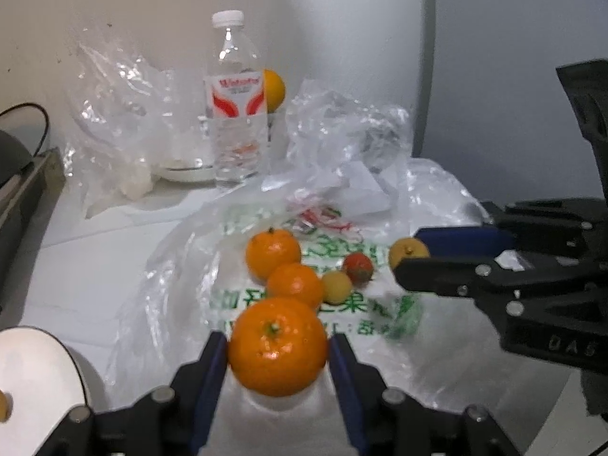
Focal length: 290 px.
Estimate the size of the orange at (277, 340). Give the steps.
Actual size ≈ 4.1 cm
Opposite edges: (277, 297), (277, 396)
Apparent size = 396 − 297 = 99 px
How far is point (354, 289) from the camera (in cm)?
23.1
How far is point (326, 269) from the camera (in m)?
0.251
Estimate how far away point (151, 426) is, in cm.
6.2
